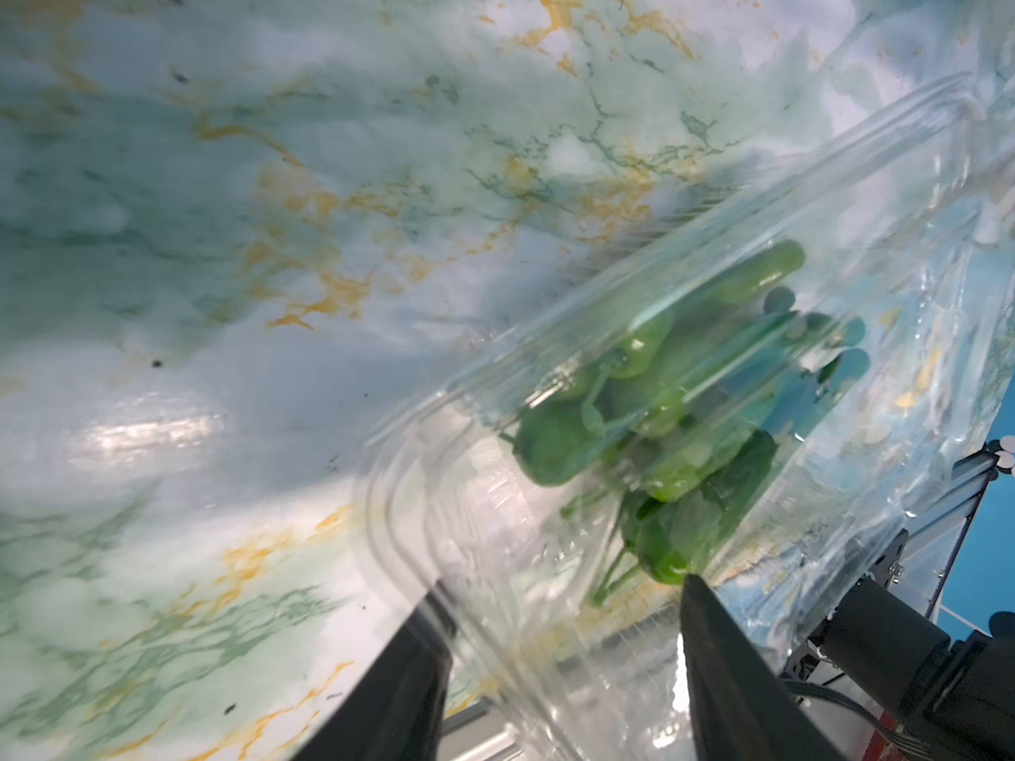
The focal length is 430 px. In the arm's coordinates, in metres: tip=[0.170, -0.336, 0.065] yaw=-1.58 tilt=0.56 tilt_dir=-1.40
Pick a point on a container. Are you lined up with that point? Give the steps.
Container: at (592, 495)
Spot straight below the gripper: (476, 483)
Gap right in the image ≈ 0.041 m
Gap up in the image ≈ -0.018 m
Image right, in the arm's axes = (cos(yaw), sin(yaw)) = (cos(-1.58), sin(-1.58)) = (-0.009, -1.000)
Image up, in the arm's axes = (-sin(yaw), cos(yaw)) = (1.000, -0.009)
Move = gap right × image right + gap up × image up = 0.041 × (-0.009, -1.000) + (-0.018) × (1.000, -0.009) = (-0.018, -0.041) m
Target = tip + move = (0.170, -0.336) + (-0.018, -0.041) = (0.152, -0.377) m
Distance to move = √((-0.018)² + (-0.041)²) = 0.045 m
Lined up (within 0.02 m)? 0.045 ≥ 0.02, so no
